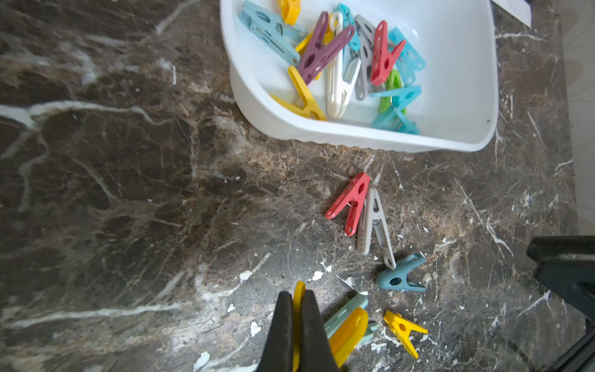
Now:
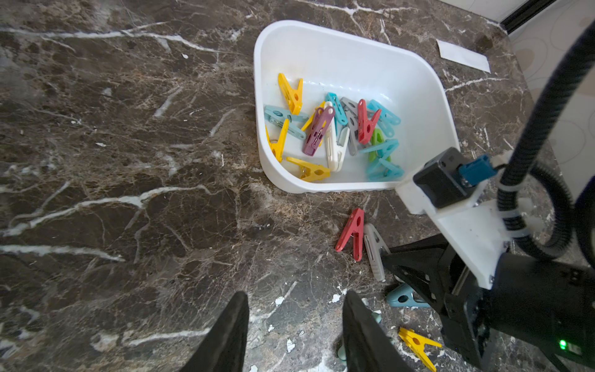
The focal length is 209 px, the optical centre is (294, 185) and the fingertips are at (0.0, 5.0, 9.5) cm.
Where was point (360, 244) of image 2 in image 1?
[357, 216]
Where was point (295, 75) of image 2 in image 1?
out of view
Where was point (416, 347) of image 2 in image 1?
[400, 333]
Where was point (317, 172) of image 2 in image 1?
[311, 113]
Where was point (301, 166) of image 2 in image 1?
[288, 103]
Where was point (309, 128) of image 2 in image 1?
[310, 48]
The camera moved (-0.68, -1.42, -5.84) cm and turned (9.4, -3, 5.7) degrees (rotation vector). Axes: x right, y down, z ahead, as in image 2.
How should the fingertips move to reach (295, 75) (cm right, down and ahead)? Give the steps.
In image 1: out of view, so can't triangulate
Estimated depth ≈ 26.3 cm
Right of the camera ≈ 0.2 cm
Down from the camera ≈ -13.0 cm
Offset = (right, down, depth) − fingertips = (0.2, -13.0, 26.3) − (0.0, 5.0, 9.5) = (0.2, -18.0, 16.8) cm
Would the fingertips close on that exact spot? no
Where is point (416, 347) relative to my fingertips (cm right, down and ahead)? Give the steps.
In image 1: (400, 333)
Lens distortion: small
Corrected for the turn = (400, 333) rotated by (-9.4, 3, -5.7) degrees = (450, 384)
Parallax in y = 384 − 347 = 37 px
Pixels from centre = 384 − 185 = 199 px
Depth = (focal length × move down − pixels from centre × move ahead) / parallax = (209 × (-1.42) − 199 × (-5.84)) / 37 = (-296.78 − (-1162.16)) / 37 = 865.38 / 37 = 23.4 cm
Right of the camera ≈ 13.7 cm
Down from the camera ≈ 17.1 cm
Offset = (right, down, depth) − fingertips = (13.7, 17.1, 23.4) − (0.0, 5.0, 9.5) = (13.7, 12.1, 13.9) cm
Would the fingertips close on that exact spot? no
